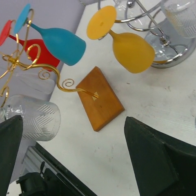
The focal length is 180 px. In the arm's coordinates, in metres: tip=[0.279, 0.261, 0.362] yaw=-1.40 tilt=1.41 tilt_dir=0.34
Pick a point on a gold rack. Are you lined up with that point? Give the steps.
Gold rack: pixel (15, 61)
Spot straight below the gripper: (195, 158)
Error right in the image ≈ -0.240 m
Error up in the image ≈ 0.216 m
Image right, in the arm's axes = (cos(yaw), sin(yaw)) = (cos(-1.40), sin(-1.40)) = (0.170, -0.985)
Image up, in the arm's axes = (-sin(yaw), cos(yaw)) = (0.985, 0.170)
Move = error right × image right + error up × image up = -0.240 × (0.170, -0.985) + 0.216 × (0.985, 0.170) = (0.172, 0.273) m
Goal = tip + move = (0.279, 0.261) + (0.172, 0.273) = (0.451, 0.534) m
Length of the move = √(0.172² + 0.273²) = 0.323 m
Lined up (within 0.02 m)? 0.323 ≥ 0.02, so no
